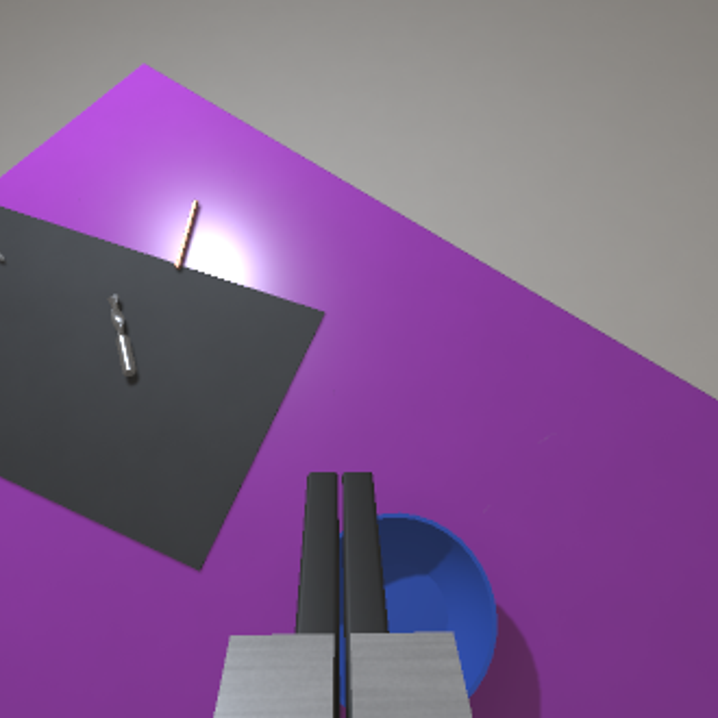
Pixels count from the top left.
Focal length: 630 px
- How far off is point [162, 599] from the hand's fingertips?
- It's 34.2cm.
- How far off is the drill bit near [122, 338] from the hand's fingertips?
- It's 41.7cm.
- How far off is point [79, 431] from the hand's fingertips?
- It's 40.9cm.
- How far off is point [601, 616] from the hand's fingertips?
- It's 33.4cm.
